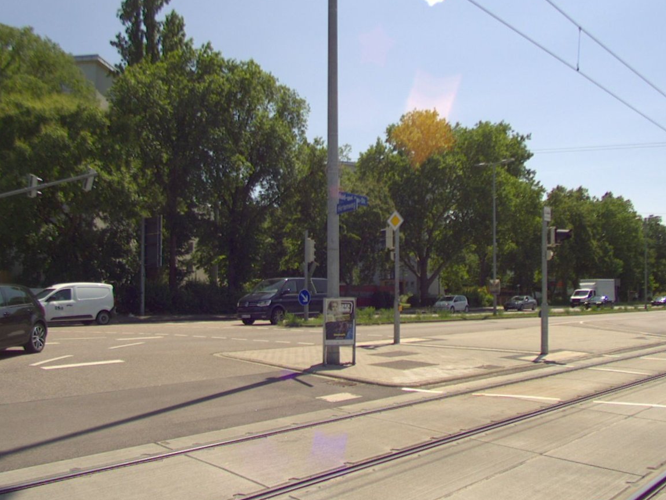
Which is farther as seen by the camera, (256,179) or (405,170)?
(405,170)

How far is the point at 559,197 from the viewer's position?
244 ft

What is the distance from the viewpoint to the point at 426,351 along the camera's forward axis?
13992mm

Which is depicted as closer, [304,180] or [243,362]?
[243,362]

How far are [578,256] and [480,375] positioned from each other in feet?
250

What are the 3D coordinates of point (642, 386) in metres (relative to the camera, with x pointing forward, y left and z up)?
(9.60, -5.04, -2.17)

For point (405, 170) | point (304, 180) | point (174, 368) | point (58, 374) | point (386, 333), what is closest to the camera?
point (58, 374)

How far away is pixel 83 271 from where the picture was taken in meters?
30.9

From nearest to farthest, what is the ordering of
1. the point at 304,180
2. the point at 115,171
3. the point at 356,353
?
the point at 356,353
the point at 115,171
the point at 304,180

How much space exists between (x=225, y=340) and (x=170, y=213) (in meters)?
21.1

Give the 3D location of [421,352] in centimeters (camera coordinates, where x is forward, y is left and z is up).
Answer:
(1370, -209, -236)

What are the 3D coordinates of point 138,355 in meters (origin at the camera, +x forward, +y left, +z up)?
(11.86, 4.08, -2.14)

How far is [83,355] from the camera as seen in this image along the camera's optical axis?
1171 centimetres

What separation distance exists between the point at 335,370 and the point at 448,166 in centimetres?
4326

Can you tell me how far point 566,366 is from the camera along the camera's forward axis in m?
12.2

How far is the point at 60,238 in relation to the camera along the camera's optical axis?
34.7 m

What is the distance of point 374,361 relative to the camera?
11819 millimetres

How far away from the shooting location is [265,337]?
56.6 ft

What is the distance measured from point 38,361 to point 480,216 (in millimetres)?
51432

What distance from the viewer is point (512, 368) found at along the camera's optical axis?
454 inches

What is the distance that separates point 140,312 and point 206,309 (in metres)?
4.63

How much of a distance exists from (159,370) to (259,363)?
1.99 m

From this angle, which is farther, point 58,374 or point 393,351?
point 393,351
